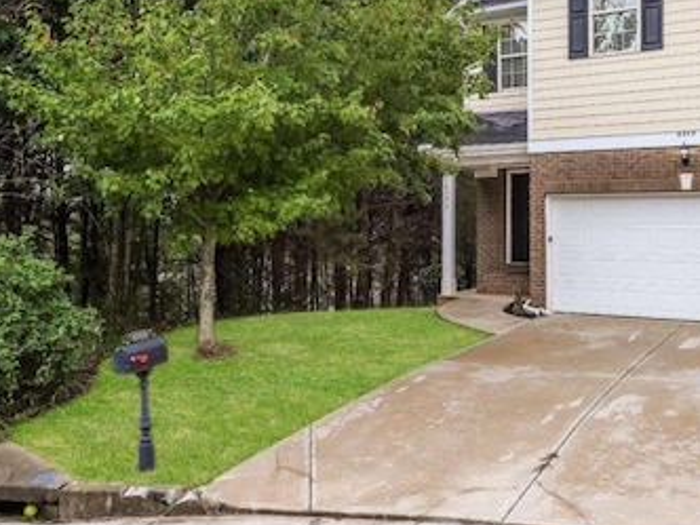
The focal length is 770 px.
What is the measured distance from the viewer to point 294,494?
508 centimetres

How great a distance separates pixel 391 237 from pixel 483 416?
10.6m

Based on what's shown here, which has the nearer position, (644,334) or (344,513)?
(344,513)

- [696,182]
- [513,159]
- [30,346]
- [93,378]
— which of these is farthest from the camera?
[513,159]

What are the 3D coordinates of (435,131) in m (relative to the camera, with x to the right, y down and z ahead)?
(1.06, -1.61, 9.38)

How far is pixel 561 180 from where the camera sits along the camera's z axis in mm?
11321

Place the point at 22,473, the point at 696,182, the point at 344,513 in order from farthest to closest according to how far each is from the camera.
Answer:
the point at 696,182, the point at 22,473, the point at 344,513

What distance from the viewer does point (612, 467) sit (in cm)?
516

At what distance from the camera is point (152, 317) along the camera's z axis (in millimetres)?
13823

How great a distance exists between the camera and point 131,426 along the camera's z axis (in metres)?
6.69

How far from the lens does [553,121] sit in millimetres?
11318

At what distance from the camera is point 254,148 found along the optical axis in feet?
27.2

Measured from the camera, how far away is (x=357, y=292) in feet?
56.5

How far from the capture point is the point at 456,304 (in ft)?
42.1

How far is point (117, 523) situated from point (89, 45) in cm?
499

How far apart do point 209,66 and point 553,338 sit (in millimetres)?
5234

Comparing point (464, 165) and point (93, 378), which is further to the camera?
point (464, 165)

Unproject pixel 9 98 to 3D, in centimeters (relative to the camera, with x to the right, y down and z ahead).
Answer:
(-363, -178, 864)

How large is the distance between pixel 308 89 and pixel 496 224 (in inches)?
260

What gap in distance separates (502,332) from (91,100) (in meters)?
5.75

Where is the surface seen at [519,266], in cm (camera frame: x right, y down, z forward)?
(303, 7, 1350)

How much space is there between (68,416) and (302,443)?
230cm
